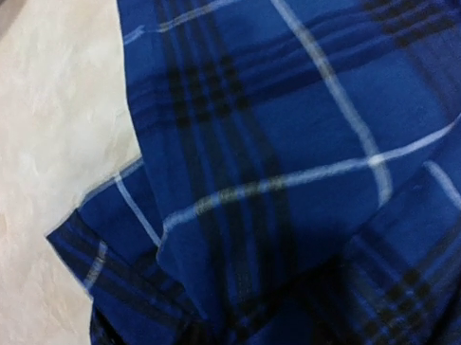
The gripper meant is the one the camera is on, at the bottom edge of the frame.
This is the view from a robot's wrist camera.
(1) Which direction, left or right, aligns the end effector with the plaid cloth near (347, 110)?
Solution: Right
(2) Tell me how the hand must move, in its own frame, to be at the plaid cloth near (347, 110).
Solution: Right by 0.039 m, then up by 0.053 m, then forward by 0.073 m
